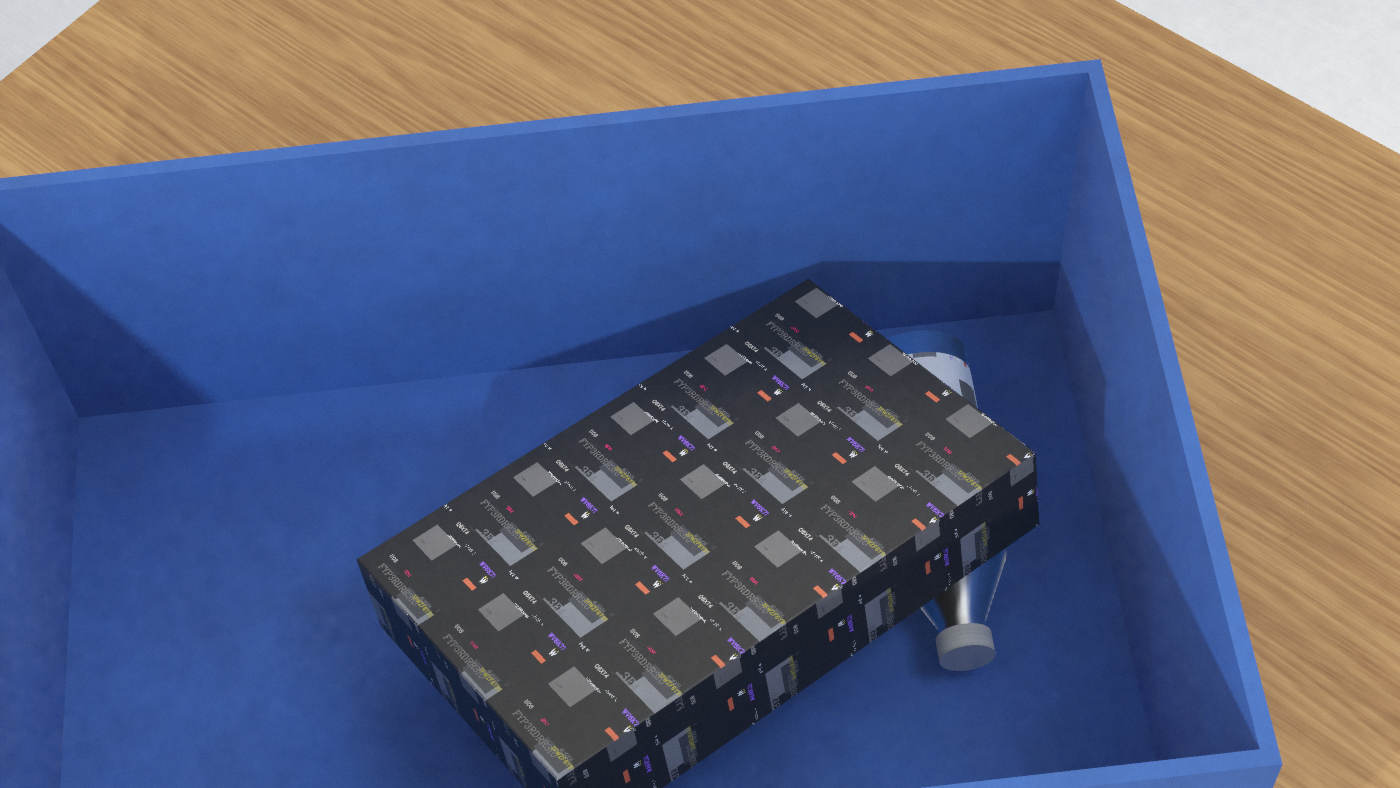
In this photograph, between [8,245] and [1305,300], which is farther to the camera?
[1305,300]

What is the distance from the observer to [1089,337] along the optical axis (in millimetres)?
1292

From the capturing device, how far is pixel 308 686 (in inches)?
50.52

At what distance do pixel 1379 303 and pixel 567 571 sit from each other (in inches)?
21.12

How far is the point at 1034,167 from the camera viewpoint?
1.28 meters

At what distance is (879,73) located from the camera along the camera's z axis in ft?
4.94

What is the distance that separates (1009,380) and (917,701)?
21.5 cm

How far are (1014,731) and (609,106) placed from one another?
0.50m

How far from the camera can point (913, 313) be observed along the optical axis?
1.38m

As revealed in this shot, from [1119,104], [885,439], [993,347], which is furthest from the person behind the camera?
[1119,104]

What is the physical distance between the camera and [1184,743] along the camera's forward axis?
1.16 meters

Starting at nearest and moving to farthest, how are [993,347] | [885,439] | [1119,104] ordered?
1. [885,439]
2. [993,347]
3. [1119,104]

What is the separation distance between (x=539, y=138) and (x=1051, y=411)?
35.3 centimetres

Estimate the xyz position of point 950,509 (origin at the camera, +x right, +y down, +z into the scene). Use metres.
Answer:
(0.126, 0.058, 1.177)

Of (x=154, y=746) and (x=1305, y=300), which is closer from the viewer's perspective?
(x=154, y=746)

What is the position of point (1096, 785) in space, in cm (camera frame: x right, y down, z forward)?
(17.0, 16.8, 100.0)

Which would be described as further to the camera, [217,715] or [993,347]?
[993,347]

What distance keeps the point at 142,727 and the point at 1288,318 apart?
70.2cm

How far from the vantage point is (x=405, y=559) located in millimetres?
1204

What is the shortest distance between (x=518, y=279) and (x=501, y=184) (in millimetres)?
87

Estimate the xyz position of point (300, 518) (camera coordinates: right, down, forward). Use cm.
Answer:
(-23.0, 7.2, 134.1)

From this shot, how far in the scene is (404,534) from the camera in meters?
1.22

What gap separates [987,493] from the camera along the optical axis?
1.19 meters
